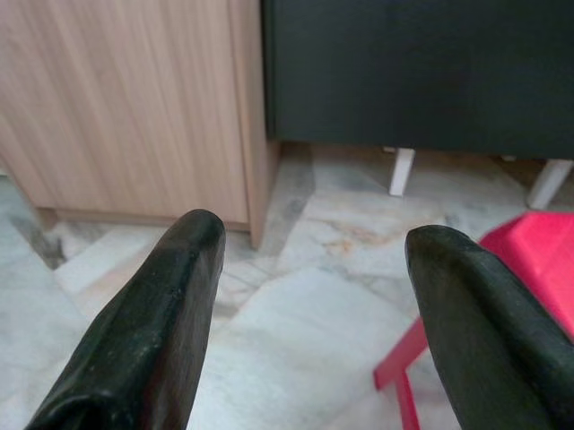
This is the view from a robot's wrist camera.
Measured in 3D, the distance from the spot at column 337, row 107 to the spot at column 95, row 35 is 49.1 cm.
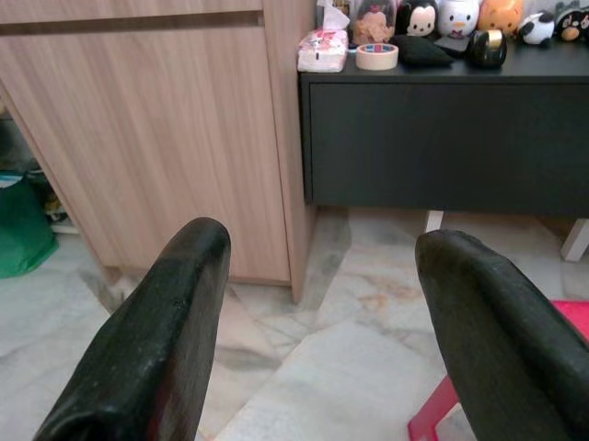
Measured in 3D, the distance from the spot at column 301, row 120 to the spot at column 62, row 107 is 50.2 cm.
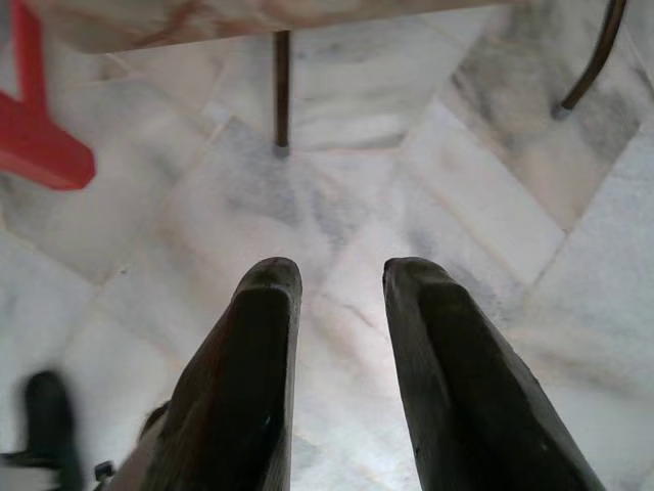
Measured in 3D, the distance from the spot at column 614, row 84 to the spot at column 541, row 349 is 46.0 cm.
